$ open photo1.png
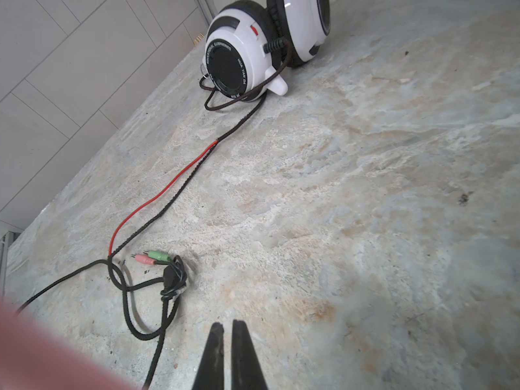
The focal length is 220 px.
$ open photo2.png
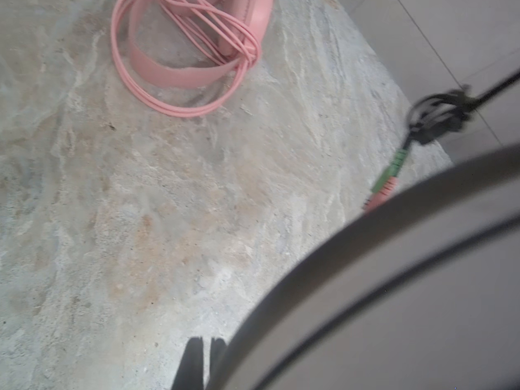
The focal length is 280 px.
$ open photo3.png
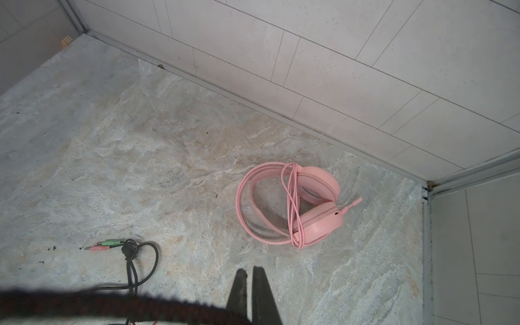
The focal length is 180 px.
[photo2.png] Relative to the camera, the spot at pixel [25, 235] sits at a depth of 9 in.
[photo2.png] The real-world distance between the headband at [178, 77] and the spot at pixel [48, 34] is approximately 6 in.
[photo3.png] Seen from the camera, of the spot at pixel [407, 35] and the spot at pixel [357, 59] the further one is the spot at pixel [357, 59].
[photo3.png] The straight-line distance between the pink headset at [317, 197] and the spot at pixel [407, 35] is 12 in.
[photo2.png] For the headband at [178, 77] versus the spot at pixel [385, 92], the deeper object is the spot at pixel [385, 92].
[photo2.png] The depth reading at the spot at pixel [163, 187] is 13 in.
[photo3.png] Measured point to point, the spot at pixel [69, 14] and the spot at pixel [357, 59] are 32 in apart.
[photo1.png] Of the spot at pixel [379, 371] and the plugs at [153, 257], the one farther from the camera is the plugs at [153, 257].
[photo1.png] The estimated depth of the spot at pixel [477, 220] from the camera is 6 in.
